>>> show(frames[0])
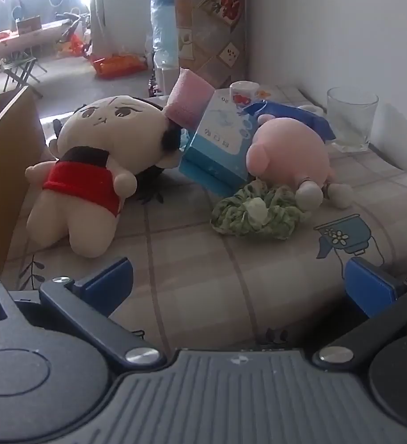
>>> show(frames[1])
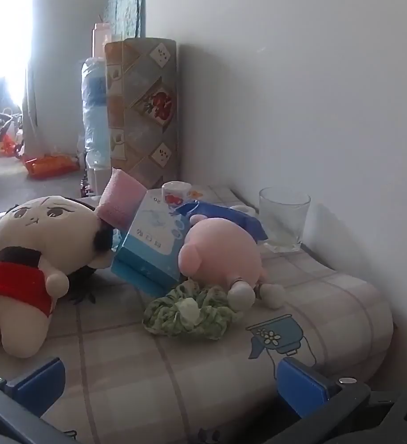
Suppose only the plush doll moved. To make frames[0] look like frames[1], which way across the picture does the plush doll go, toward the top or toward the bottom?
toward the bottom
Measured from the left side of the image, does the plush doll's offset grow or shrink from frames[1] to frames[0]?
grow
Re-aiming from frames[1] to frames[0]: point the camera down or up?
down
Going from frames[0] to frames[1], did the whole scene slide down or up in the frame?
down
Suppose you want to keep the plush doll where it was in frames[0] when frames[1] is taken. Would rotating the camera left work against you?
no
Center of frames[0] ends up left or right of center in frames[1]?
left
